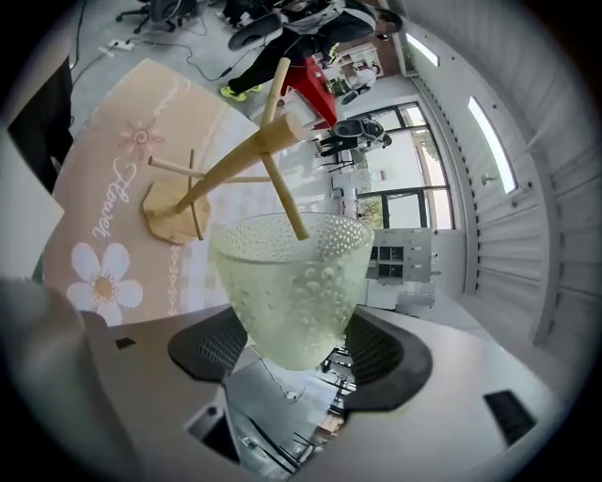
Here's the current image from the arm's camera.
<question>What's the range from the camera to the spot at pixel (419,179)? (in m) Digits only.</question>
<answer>2.51</answer>
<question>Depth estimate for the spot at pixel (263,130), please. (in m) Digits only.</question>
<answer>0.08</answer>
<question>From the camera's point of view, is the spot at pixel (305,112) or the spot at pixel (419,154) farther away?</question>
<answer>spot at pixel (419,154)</answer>
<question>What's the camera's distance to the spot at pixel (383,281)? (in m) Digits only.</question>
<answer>2.18</answer>
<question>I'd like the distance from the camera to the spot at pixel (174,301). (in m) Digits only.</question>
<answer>0.25</answer>
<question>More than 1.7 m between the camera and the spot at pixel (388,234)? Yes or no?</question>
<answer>yes</answer>
